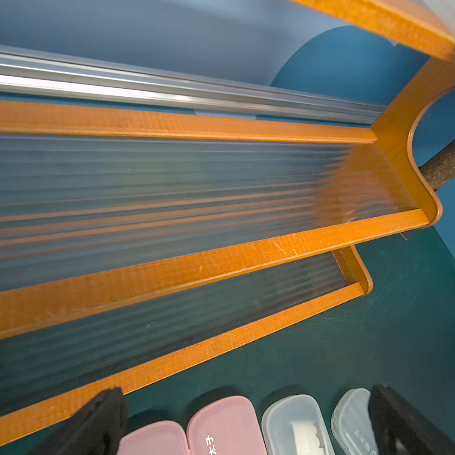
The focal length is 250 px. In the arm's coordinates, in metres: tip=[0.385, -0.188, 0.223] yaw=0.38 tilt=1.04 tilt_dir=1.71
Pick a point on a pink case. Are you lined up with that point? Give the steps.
Pink case: pixel (223, 430)
Spot straight below the gripper: (171, 398)
Offset right in the image ≈ 0.054 m
Offset up in the image ≈ -0.027 m
Image right, in the arm's axes = (cos(yaw), sin(yaw)) = (cos(0.38), sin(0.38)) = (0.929, 0.371)
Image up, in the arm's axes = (-sin(yaw), cos(yaw)) = (-0.371, 0.929)
Move = offset right × image right + offset up × image up = 0.054 × (0.929, 0.371) + (-0.027) × (-0.371, 0.929) = (0.060, -0.005) m
New position = tip + move = (0.385, -0.188) + (0.060, -0.005) = (0.445, -0.193) m
Length of the move = √(0.060² + (-0.005)²) = 0.060 m
Lined up (within 0.02 m)? 0.060 ≥ 0.02, so no
